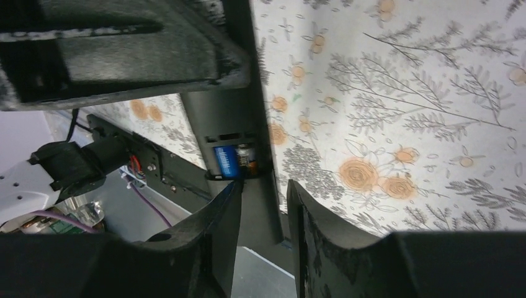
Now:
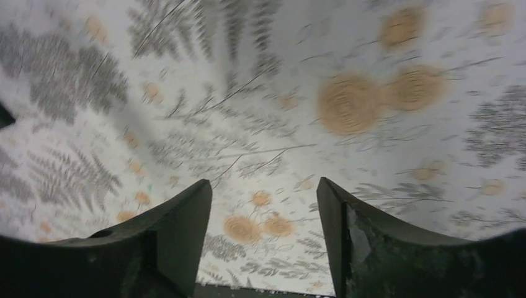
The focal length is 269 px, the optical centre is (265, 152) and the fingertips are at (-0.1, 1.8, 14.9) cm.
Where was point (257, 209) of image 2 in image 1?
[392, 163]
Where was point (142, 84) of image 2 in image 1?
out of view
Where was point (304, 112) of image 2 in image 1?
out of view
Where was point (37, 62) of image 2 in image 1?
out of view
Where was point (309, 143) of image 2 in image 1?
[509, 126]
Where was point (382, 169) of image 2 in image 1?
out of view
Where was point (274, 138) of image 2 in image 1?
[476, 106]
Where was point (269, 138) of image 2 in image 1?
[471, 104]
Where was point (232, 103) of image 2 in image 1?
[462, 55]
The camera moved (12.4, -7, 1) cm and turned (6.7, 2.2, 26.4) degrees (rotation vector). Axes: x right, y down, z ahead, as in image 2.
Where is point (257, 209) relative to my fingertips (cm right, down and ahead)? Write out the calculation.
Match in image 1: (392, 163)
Lens distortion: small
With the camera's turn undone = (392, 163) rotated by (-6.7, -2.2, -26.4) degrees = (379, 139)
Parallax in x = 379 - 257 = 122 px
Pixels from centre = 379 - 265 = 114 px
Depth = (focal length * move right - pixels from centre * move ahead) / parallax = (269 * 12.4 - 114 * 1) / 122 = (3335.6 - 114) / 122 = 3221.6 / 122 = 26.4 cm
Right of the camera = (x - centre x) * depth / focal length = (257 - 265) * 26.4 / 269 = -0.8 cm
Down from the camera = (y - centre y) * depth / focal length = (209 - 152) * 26.4 / 269 = 5.6 cm
From the fingertips = (right, down, depth) - fingertips = (-0.8, 5.6, 26.4) - (-0.1, 1.8, 14.9) = (-0.7, 3.8, 11.5) cm
Would the fingertips close on that exact spot? no
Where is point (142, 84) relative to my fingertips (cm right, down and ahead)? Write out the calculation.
Match in image 1: out of view, so can't triangulate
Depth by eye: about 21.6 cm
Right of the camera = (x - centre x) * depth / focal length = (142 - 265) * 21.6 / 269 = -9.9 cm
Down from the camera = (y - centre y) * depth / focal length = (84 - 152) * 21.6 / 269 = -5.5 cm
From the fingertips = (right, down, depth) - fingertips = (-9.9, -5.5, 21.6) - (-0.1, 1.8, 14.9) = (-9.8, -7.3, 6.7) cm
Would the fingertips close on that exact spot? no
